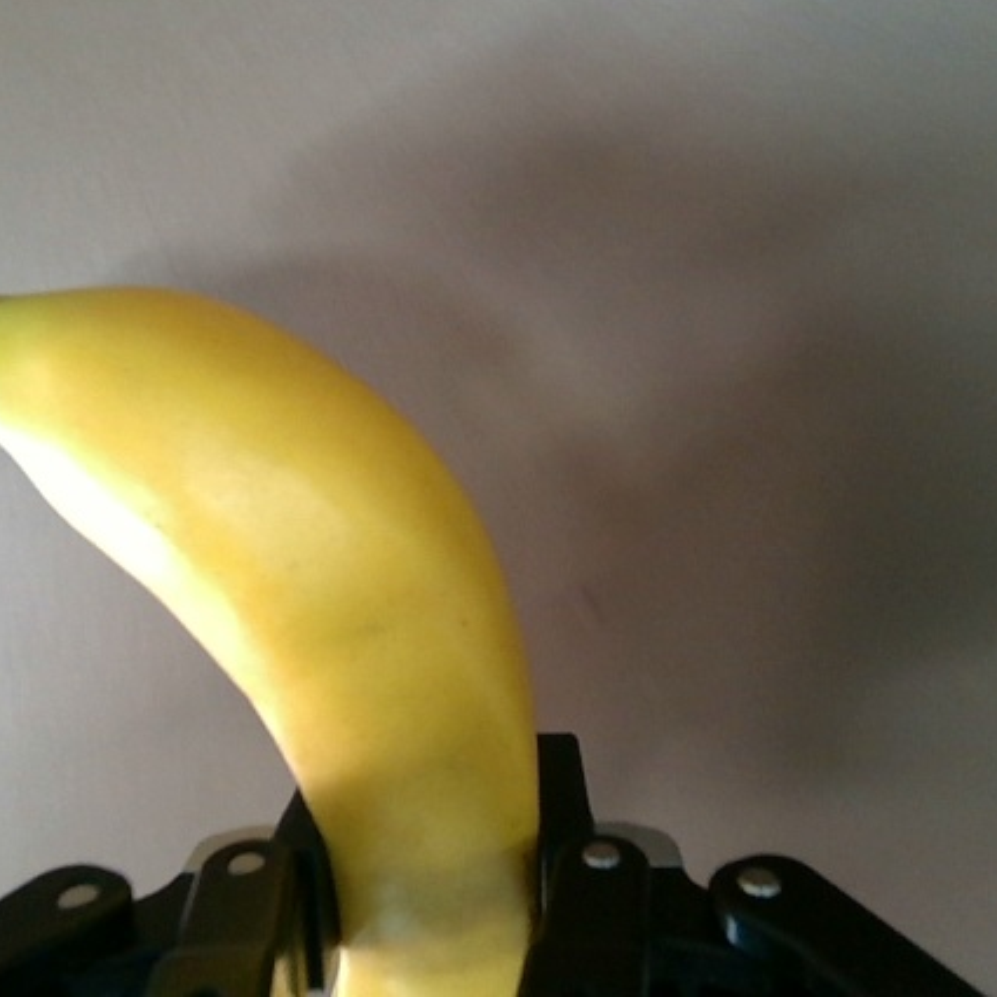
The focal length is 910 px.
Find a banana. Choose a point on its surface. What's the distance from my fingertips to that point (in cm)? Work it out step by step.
Where the fingertips would meet: at (449, 787), depth ≈ 16.4 cm
Banana: at (242, 475), depth ≈ 10.6 cm
Forward = object depth - fingertip depth = 10.6 - 16.4 = -5.8 cm
Right of the fingertips ≈ -2.0 cm
Down from the fingertips ≈ -5.9 cm
Straight-line distance = √(forward² + right² + down²) = √((-5.8)² + (-2.0)² + (-5.9)²) = 8.5 cm
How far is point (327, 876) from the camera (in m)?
0.128
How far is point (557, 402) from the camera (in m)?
0.164
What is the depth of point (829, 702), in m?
0.177
